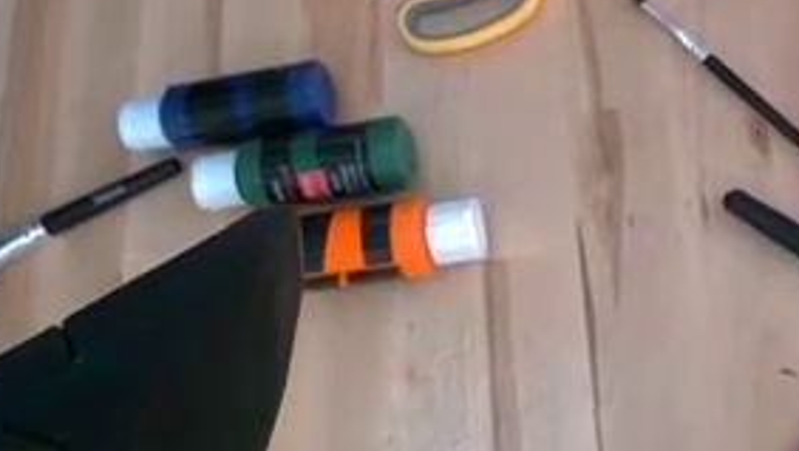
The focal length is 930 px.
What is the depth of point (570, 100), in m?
0.432
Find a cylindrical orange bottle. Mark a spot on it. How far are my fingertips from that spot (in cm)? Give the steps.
Where the fingertips would meet: at (585, 252), depth ≈ 10.9 cm
Cylindrical orange bottle: at (398, 239), depth ≈ 39.4 cm
Forward = object depth - fingertip depth = 39.4 - 10.9 = 28.5 cm
Right of the fingertips ≈ -5.2 cm
Down from the fingertips ≈ 4.3 cm
Total distance = sqrt(forward^2 + right^2 + down^2) = sqrt(28.5^2 + (-5.2)^2 + 4.3^2) = 29.3 cm
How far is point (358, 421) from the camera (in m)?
0.400
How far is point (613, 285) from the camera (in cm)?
40.0
